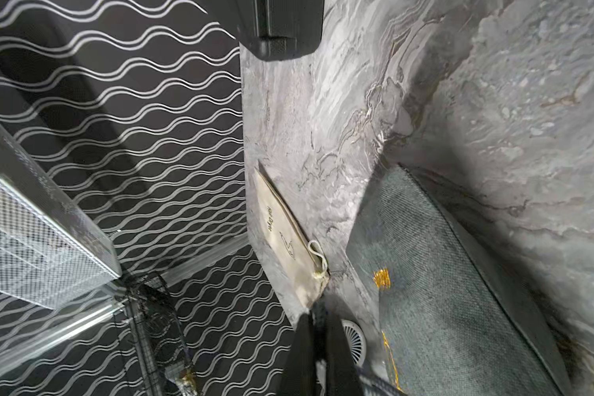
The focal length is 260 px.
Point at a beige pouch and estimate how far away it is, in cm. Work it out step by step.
Position in the image: (292, 235)
Opposite edges: (255, 178), (319, 296)
Size in the image = √((319 − 255)² + (296 − 178)²) = 134 px
Real size ≈ 24.7 cm
Depth = focal length × real size / size in the image = 260 × 24.7 / 134 = 47.9 cm
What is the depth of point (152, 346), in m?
0.789
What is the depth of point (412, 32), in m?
0.172
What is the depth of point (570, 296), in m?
0.148
